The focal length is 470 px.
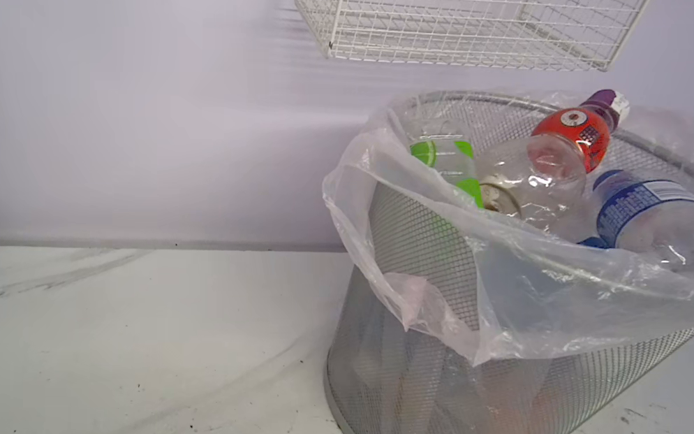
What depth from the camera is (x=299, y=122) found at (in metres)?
0.636

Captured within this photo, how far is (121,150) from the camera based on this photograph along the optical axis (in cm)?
57.1

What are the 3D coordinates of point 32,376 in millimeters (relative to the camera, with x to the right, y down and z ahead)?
(-329, 157, 422)

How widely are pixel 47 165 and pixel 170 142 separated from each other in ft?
0.549

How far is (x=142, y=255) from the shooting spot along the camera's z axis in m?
0.609

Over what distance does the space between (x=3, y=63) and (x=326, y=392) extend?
1.658ft

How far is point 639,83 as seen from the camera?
776mm

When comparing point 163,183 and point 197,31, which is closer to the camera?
point 197,31

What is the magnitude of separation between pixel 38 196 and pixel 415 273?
516 mm

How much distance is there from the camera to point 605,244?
411 mm

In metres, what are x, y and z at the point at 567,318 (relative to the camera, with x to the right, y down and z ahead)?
(0.110, 0.052, 0.289)

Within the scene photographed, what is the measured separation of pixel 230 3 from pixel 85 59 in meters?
0.176

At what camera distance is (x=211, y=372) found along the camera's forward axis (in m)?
0.500

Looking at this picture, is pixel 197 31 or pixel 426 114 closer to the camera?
pixel 426 114

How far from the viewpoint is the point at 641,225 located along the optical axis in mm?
386

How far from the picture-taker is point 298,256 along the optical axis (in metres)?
0.699

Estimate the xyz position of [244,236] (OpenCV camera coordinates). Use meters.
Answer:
(-0.158, 0.028, 0.708)

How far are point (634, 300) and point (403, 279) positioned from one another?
118 mm

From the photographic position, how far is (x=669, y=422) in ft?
2.131

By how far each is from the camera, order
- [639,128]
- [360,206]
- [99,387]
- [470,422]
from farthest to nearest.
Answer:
[639,128]
[99,387]
[470,422]
[360,206]

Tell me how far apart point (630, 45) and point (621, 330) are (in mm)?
542

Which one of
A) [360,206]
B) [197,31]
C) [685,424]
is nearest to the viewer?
[360,206]

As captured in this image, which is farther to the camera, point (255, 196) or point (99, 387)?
point (255, 196)
